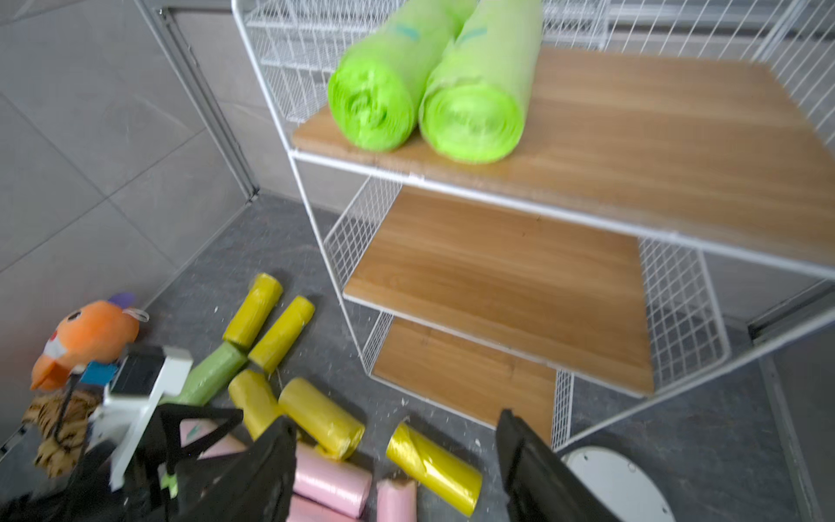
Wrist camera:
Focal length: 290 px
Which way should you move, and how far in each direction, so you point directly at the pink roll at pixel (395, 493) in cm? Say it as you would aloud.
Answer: Left one centimetre; down thirty-three centimetres.
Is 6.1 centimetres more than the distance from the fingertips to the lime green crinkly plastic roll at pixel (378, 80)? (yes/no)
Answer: No.
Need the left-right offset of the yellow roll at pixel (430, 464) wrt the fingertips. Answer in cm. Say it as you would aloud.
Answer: Right four centimetres.
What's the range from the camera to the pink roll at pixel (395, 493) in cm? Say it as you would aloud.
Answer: Thirty-eight centimetres.
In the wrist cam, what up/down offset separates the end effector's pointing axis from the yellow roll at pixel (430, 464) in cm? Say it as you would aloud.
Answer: Down thirty-one centimetres.
